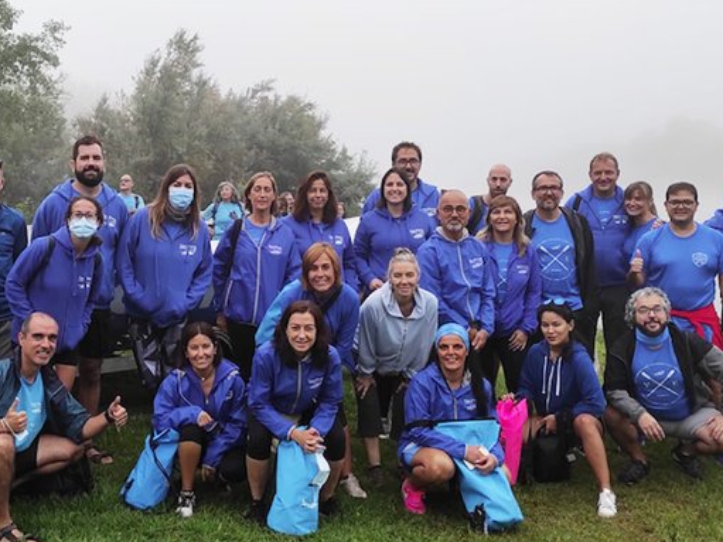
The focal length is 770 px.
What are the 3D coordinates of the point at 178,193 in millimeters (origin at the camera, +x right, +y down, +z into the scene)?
(-1293, -551, 5385)

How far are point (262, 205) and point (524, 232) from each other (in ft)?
6.63

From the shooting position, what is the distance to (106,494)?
4.84 m

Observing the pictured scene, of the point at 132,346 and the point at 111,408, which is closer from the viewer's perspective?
the point at 111,408

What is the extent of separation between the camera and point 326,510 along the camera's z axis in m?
4.85

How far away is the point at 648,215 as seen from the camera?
21.5 feet

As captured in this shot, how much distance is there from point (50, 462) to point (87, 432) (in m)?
0.26

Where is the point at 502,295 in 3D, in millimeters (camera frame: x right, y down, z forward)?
(1056, 179, 5777)

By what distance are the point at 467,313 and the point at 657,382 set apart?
1.43m

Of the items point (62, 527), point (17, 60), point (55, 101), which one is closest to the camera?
point (62, 527)

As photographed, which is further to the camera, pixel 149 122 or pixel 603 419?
pixel 149 122

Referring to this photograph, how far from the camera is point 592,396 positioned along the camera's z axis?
5.36m

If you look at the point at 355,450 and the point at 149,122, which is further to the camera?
the point at 149,122

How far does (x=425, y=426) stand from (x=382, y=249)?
1644mm

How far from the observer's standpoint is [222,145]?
97.3 feet

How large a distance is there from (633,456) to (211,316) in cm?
333

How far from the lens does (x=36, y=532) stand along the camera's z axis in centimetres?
428

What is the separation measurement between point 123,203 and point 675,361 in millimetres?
4131

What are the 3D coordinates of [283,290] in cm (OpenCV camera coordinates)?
(-52, 13, 512)

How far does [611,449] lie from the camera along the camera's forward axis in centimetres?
653

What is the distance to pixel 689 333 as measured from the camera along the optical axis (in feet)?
18.8

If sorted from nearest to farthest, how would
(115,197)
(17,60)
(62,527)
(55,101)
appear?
(62,527), (115,197), (17,60), (55,101)

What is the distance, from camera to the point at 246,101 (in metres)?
32.2
